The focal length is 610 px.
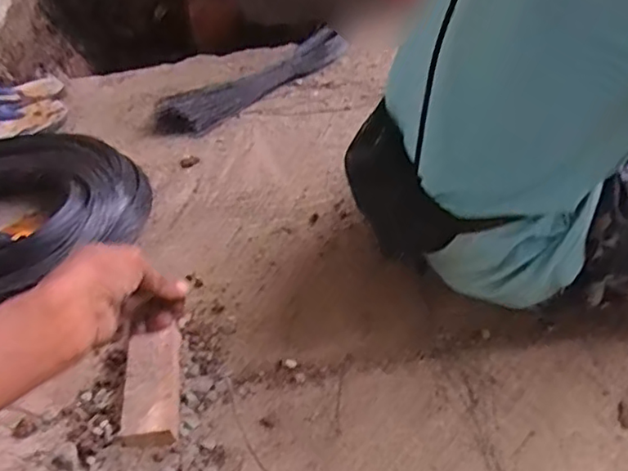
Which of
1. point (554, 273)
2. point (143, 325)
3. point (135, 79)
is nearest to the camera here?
point (143, 325)

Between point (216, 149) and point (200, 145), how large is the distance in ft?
0.090

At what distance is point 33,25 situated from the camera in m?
1.489

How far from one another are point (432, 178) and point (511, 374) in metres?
0.238

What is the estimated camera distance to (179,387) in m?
0.658

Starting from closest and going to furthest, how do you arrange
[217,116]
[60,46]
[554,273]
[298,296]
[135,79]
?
[554,273] → [298,296] → [217,116] → [135,79] → [60,46]

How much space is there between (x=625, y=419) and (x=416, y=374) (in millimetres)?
217

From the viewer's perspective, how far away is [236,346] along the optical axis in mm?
722

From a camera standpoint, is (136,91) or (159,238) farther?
(136,91)

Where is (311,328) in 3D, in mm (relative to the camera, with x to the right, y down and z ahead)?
(-2, 112, 736)

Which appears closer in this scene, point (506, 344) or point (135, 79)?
point (506, 344)

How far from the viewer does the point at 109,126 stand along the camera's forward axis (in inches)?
41.74

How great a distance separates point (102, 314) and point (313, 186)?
0.540m

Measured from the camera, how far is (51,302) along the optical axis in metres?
0.381

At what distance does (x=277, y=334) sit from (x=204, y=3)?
0.857m

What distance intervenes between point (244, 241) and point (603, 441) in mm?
493

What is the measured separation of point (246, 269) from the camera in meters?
0.808

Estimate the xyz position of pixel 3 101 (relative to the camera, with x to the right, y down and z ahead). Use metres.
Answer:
(-0.517, -0.223, 1.012)

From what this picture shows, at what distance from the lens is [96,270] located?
0.406 metres

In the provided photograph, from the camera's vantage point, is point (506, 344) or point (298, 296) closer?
point (506, 344)

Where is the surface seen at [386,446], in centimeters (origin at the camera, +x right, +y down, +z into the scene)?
(7.5, 21.8, 62.7)

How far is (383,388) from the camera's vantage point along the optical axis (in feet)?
2.221

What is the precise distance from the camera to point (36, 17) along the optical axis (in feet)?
4.941
